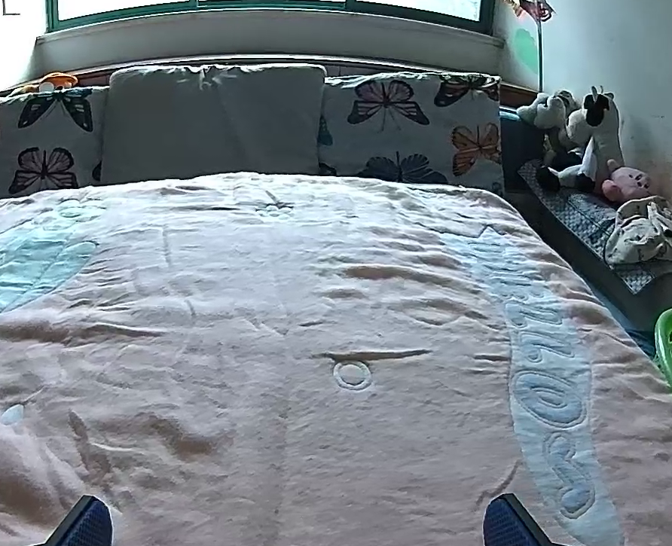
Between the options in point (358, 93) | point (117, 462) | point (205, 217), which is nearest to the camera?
point (117, 462)

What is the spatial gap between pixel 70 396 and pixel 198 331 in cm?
10.4

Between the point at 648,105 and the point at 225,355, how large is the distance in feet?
4.792

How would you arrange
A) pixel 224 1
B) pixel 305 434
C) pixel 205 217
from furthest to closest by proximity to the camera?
pixel 224 1, pixel 205 217, pixel 305 434

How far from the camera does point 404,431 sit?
0.852 ft

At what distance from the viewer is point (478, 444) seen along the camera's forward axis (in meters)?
0.255

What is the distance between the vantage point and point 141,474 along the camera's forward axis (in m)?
0.212

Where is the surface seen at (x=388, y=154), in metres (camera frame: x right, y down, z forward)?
(0.144, -0.325, 1.234)

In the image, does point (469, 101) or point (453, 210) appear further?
point (469, 101)

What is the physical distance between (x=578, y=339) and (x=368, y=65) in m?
1.460

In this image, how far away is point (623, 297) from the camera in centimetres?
101.9

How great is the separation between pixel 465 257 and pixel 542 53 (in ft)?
5.059

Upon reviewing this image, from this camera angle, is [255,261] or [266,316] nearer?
[266,316]

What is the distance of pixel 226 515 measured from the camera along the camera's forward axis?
7.78 inches

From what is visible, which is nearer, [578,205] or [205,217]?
[205,217]

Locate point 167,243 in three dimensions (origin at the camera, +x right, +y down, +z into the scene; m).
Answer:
(-0.167, -0.034, 0.445)

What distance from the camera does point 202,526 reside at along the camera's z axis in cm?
19.0

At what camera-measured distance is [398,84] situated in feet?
3.999

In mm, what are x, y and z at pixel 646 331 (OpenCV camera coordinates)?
(774, 101, 962)

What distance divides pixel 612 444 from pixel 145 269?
40.7cm

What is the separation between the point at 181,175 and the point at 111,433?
1017mm

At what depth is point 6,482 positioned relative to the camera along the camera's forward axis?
190 mm

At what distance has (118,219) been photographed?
49.7 centimetres
